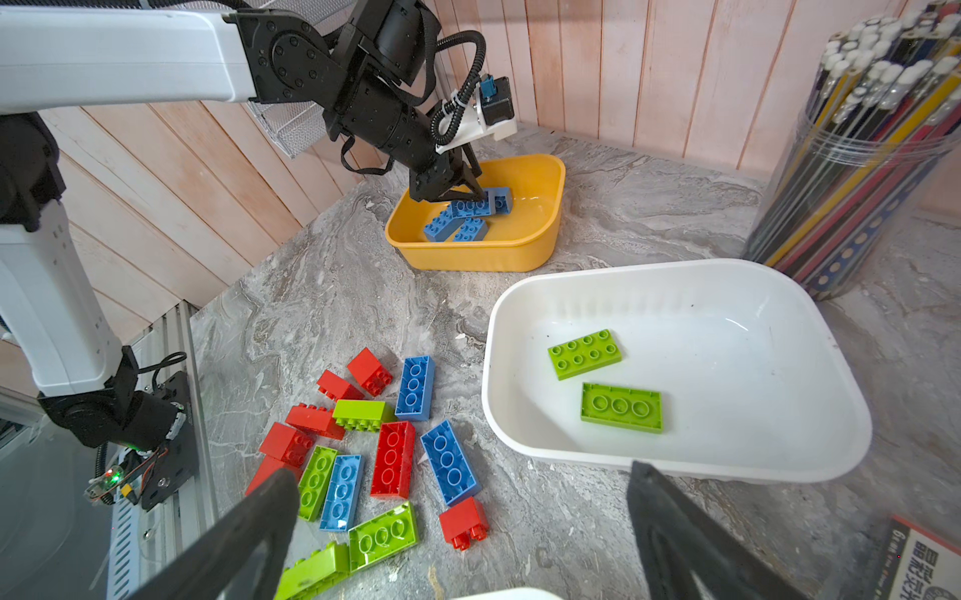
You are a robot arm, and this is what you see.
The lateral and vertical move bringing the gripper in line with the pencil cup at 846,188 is twenty-eight centimetres right and four centimetres up.
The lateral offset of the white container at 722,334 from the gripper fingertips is twenty-five centimetres right.
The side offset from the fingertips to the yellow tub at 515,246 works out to seven centimetres right.
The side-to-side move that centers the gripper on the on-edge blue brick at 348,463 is eleven centimetres left.
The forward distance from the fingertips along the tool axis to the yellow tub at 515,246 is thirty centimetres.
